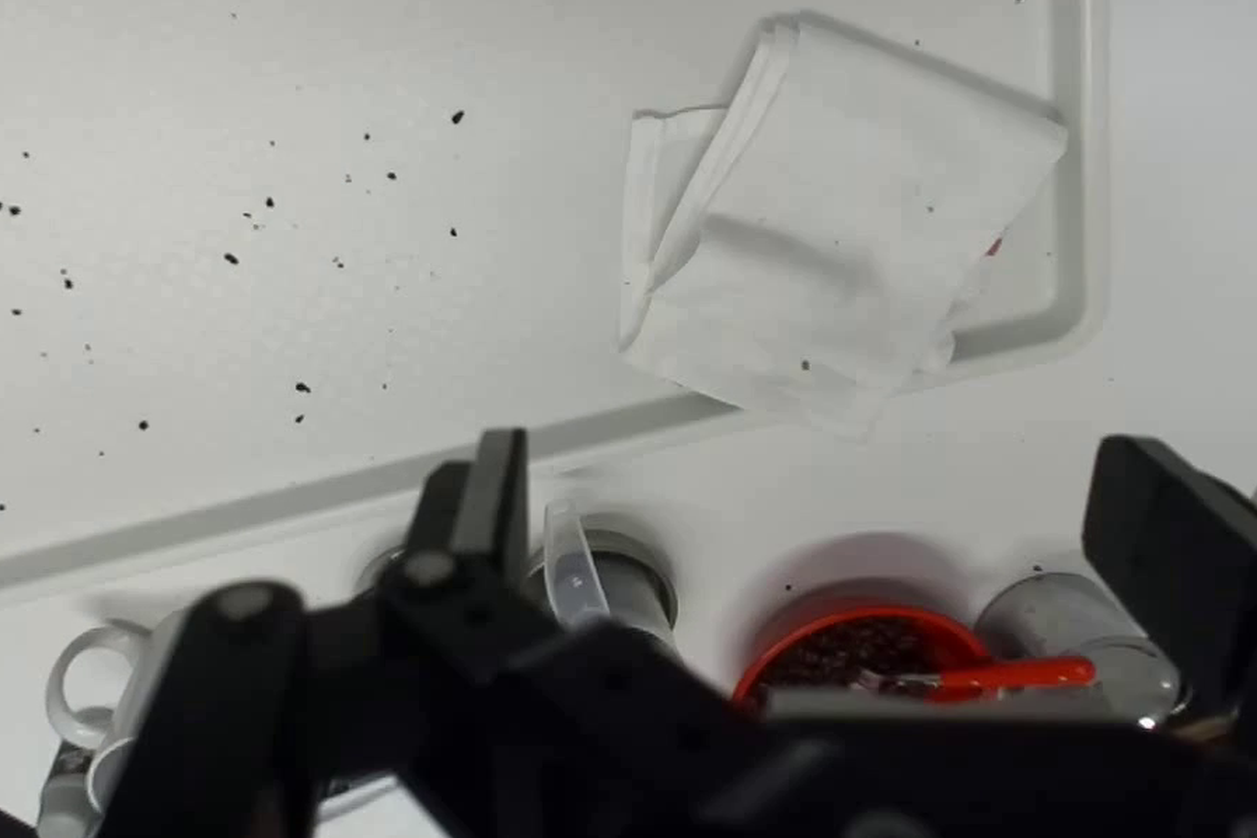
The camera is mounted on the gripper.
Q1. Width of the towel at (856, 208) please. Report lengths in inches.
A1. 7.5 in

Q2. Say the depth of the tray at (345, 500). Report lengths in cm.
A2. 55.8 cm

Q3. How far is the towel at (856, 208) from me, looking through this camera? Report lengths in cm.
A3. 50.2 cm

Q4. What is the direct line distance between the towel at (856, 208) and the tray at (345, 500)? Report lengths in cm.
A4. 30.9 cm

